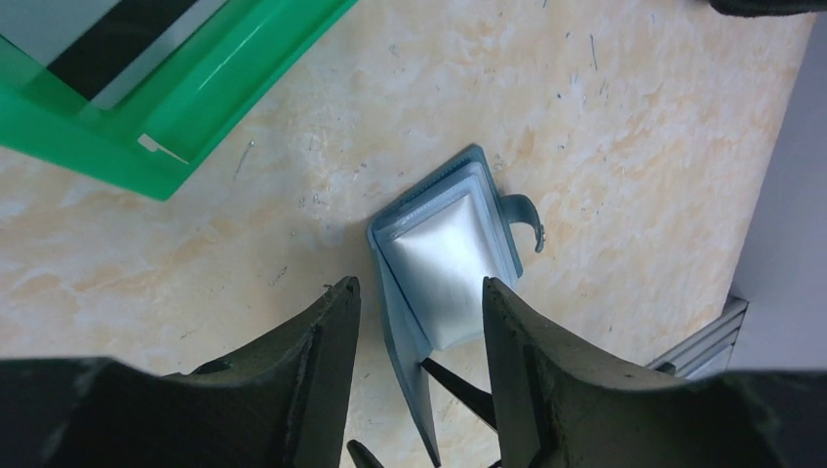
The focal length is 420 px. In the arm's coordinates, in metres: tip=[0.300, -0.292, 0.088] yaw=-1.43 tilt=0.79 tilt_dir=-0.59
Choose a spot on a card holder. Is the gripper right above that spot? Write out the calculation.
Card holder: pixel (444, 254)
Spot straight below the gripper: (336, 234)
Gap right in the picture ≈ 0.057 m
Gap up in the picture ≈ -0.018 m
Picture right, in the arm's axes = (cos(yaw), sin(yaw)) = (cos(-1.43), sin(-1.43)) = (0.140, -0.990)
Picture up, in the arm's axes = (-sin(yaw), cos(yaw)) = (0.990, 0.140)
Move = gap right × picture right + gap up × picture up = 0.057 × (0.140, -0.990) + (-0.018) × (0.990, 0.140) = (-0.010, -0.059) m
New position = tip + move = (0.300, -0.292) + (-0.010, -0.059) = (0.290, -0.351) m
Distance to move = √((-0.010)² + (-0.059)²) = 0.060 m
Lined up (within 0.02 m)? 0.060 ≥ 0.02, so no
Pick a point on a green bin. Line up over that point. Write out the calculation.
Green bin: pixel (223, 87)
Spot straight below the gripper: (336, 234)
Gap right in the picture ≈ -0.050 m
Gap up in the picture ≈ 0.068 m
Picture right, in the arm's axes = (cos(yaw), sin(yaw)) = (cos(-1.43), sin(-1.43)) = (0.140, -0.990)
Picture up, in the arm's axes = (-sin(yaw), cos(yaw)) = (0.990, 0.140)
Move = gap right × picture right + gap up × picture up = -0.050 × (0.140, -0.990) + 0.068 × (0.990, 0.140) = (0.060, 0.059) m
New position = tip + move = (0.300, -0.292) + (0.060, 0.059) = (0.360, -0.233) m
Distance to move = √(0.060² + 0.059²) = 0.084 m
Lined up to begin with (within 0.02 m)? 0.084 ≥ 0.02, so no
